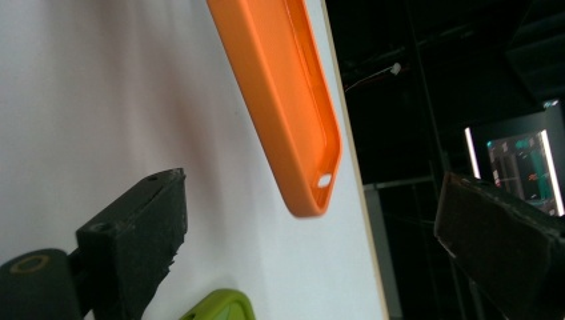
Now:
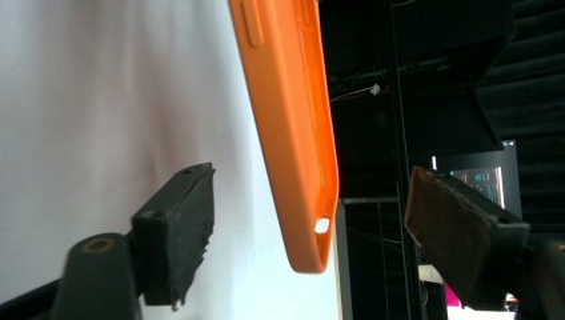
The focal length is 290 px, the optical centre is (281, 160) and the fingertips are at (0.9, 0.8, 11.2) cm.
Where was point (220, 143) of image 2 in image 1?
[233, 122]
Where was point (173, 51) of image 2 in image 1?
[175, 37]
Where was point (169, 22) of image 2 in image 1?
[168, 10]
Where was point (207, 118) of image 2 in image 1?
[217, 99]
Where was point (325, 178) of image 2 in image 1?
[328, 139]
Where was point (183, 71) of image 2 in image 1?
[187, 55]
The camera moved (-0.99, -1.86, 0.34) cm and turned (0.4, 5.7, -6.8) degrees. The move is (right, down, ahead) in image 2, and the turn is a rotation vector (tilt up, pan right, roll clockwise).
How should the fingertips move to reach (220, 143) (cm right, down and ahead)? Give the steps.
In image 1: (233, 122)
Lens distortion: small
Corrected for the turn = (233, 122) rotated by (-0.4, -5.7, 6.8) degrees = (208, 116)
Shift in y = 116 - 143 = -27 px
Pixels from centre = 116 - 160 = -44 px
Depth = (focal length * move down - pixels from centre * move ahead) / shift = (290 * (-1.86) - (-44) * 0.34) / (-27) = (-539.4 - (-14.96)) / (-27) = -524.44 / (-27) = 19.4 cm
Right of the camera = (x - centre x) * depth / focal length = (220 - 281) * 19.4 / 290 = -4.1 cm
Down from the camera = (y - centre y) * depth / focal length = (143 - 160) * 19.4 / 290 = -1.1 cm
From the fingertips = (right, down, depth) - fingertips = (-4.1, -1.1, 19.4) - (0.9, 0.8, 11.2) = (-5.0, -1.9, 8.2) cm
Between the fingers? no
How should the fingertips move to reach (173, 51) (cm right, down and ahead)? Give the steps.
In image 1: (175, 37)
Lens distortion: small
Corrected for the turn = (175, 37) rotated by (-0.4, -5.7, 6.8) degrees = (158, 21)
Shift in y = 21 - 51 = -30 px
Pixels from centre = 21 - 160 = -139 px
Depth = (focal length * move down - pixels from centre * move ahead) / shift = (290 * (-1.86) - (-139) * 0.34) / (-30) = (-539.4 - (-47.26)) / (-30) = -492.14 / (-30) = 16.4 cm
Right of the camera = (x - centre x) * depth / focal length = (173 - 281) * 16.4 / 290 = -6.1 cm
Down from the camera = (y - centre y) * depth / focal length = (51 - 160) * 16.4 / 290 = -6.2 cm
From the fingertips = (right, down, depth) - fingertips = (-6.1, -6.2, 16.4) - (0.9, 0.8, 11.2) = (-7.0, -7.0, 5.2) cm
Between the fingers? no
